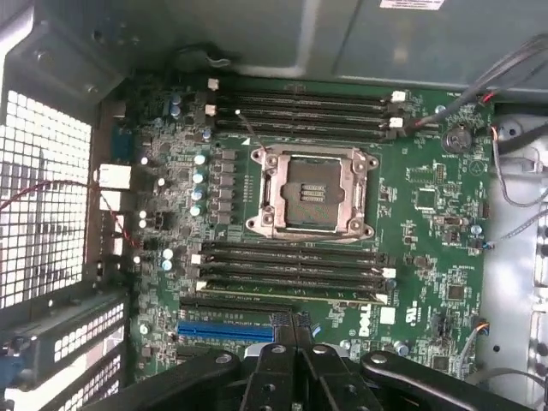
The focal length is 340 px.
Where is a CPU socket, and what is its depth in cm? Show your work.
Position in the image: (312, 184)
Edge pixels: (260, 191), (365, 196)
Size in the image = √((365 − 260)² + (196 − 191)²) = 105 px
Actual size ≈ 8.4 cm
Distance from the camera = focal length × actual size ÷ size in the image = 340 × 8.4 ÷ 105 = 27.2 cm
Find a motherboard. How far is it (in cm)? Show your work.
Position in the image: (289, 196)
Edge pixels: (133, 228), (486, 223)
Size in the image = √((486 − 133)² + (228 − 223)²) = 353 px
Actual size ≈ 28.8 cm
Distance from the camera = focal length × actual size ÷ size in the image = 340 × 28.8 ÷ 353 = 27.7 cm
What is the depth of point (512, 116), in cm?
28.6
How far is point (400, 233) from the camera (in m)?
0.273
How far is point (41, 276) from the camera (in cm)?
19.8
